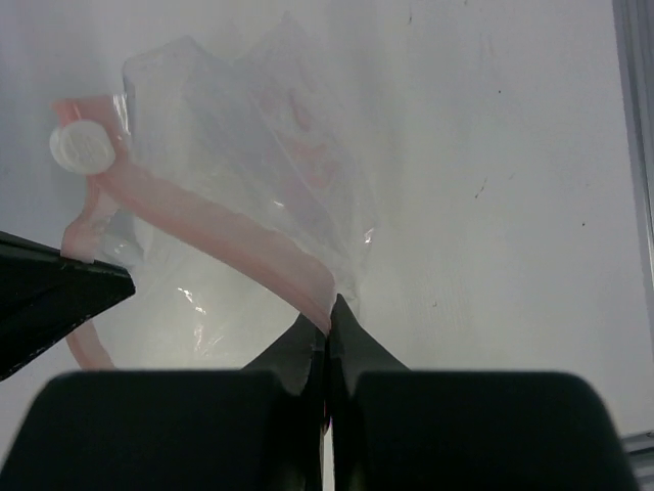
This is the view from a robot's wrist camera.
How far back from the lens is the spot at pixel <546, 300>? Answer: 43.3 cm
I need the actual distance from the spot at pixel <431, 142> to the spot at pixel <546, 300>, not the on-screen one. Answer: 21.2 cm
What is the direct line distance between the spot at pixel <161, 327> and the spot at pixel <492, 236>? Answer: 36.7 cm
